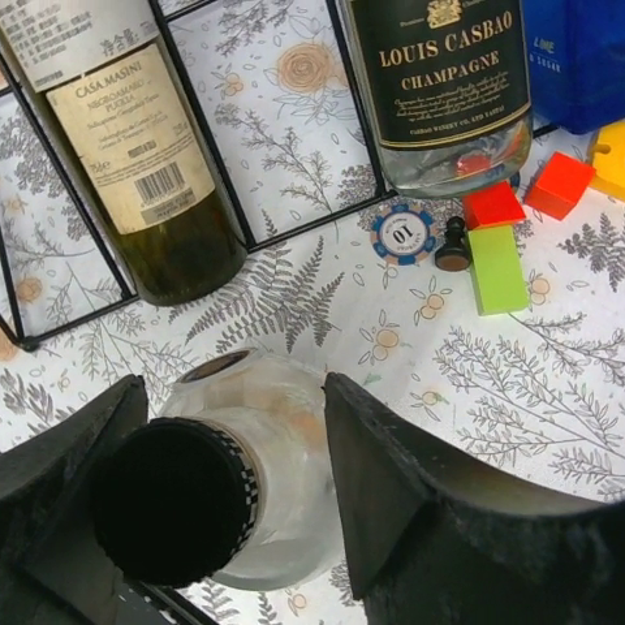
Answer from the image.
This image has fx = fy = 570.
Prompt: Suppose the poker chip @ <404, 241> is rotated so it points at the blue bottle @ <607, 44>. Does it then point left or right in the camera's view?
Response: right

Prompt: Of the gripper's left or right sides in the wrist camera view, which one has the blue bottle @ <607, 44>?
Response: right

